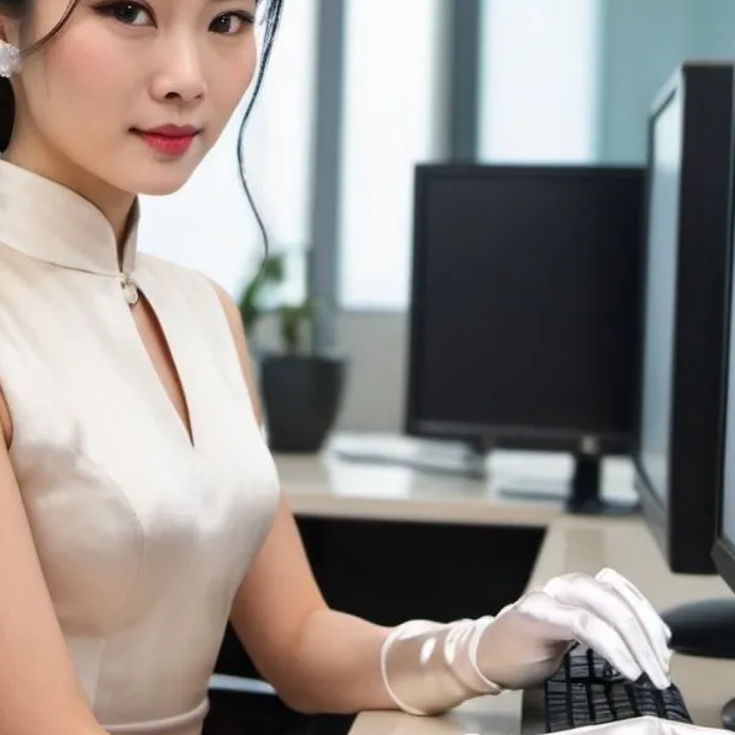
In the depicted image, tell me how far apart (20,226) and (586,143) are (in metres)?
3.07

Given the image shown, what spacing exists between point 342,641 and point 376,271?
2694 mm

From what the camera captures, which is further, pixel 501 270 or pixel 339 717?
pixel 501 270

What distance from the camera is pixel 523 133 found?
162 inches

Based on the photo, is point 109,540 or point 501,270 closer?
point 109,540

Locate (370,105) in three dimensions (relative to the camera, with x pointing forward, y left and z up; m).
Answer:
(3.86, -0.01, 0.64)

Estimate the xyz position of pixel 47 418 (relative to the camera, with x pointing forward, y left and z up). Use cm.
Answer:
(106, 21, -3)

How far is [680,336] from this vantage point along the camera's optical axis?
1.37 meters

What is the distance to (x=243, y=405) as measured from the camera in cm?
127

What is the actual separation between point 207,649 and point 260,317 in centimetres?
144

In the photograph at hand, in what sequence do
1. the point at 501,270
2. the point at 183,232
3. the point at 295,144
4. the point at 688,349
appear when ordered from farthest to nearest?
1. the point at 295,144
2. the point at 183,232
3. the point at 501,270
4. the point at 688,349

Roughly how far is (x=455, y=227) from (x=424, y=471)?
0.38 metres

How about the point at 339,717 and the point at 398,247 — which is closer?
the point at 339,717

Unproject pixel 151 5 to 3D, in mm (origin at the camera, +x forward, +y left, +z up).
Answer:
(1076, 146, 245)

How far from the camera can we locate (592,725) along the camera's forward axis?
91cm

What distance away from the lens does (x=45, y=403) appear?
106cm

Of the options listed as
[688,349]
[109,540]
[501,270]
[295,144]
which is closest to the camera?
[109,540]

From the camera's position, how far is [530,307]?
84.0 inches

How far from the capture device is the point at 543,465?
2472mm

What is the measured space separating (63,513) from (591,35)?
10.7 ft

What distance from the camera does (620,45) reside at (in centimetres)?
406

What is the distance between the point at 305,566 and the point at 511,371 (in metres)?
0.90

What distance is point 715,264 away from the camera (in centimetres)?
137
